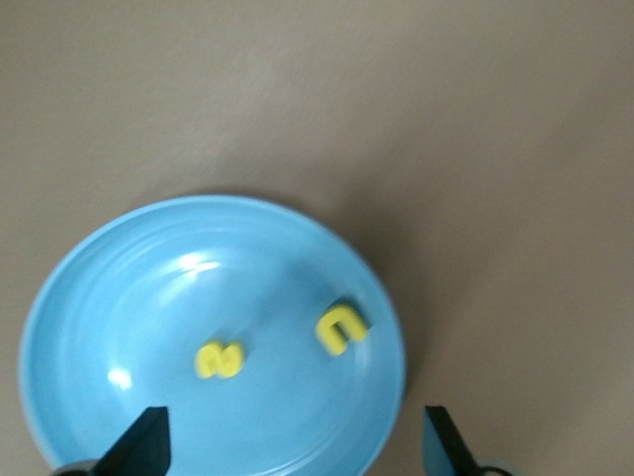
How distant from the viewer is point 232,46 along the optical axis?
22.3 centimetres

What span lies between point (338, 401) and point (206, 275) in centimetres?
10.5

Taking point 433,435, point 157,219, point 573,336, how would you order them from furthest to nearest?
point 573,336 > point 157,219 > point 433,435

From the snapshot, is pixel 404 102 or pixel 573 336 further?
pixel 573 336

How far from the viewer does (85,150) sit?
8.89 inches

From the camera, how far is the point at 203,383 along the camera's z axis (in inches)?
9.66

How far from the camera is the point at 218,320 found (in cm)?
24.1

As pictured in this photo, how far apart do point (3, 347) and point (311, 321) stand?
0.169 metres

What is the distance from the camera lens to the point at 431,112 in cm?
23.6

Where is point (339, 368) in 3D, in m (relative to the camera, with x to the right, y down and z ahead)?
(0.013, 0.074, 0.248)

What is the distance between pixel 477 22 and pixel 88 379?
0.282m

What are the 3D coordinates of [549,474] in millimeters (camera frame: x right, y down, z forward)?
(154, 156, 280)

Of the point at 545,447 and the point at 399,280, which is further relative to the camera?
the point at 545,447

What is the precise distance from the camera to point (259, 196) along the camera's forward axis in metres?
0.236

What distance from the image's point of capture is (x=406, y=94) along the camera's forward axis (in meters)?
0.233

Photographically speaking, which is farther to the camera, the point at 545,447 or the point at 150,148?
the point at 545,447

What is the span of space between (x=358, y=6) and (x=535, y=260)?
0.172 metres

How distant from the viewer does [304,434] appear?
25.3cm

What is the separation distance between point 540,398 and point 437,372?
72mm

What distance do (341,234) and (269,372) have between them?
8.8cm

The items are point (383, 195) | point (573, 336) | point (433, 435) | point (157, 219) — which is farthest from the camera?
point (573, 336)

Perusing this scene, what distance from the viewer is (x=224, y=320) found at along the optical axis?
0.790 feet

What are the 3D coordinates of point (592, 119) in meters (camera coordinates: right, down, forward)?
(0.155, -0.067, 0.244)
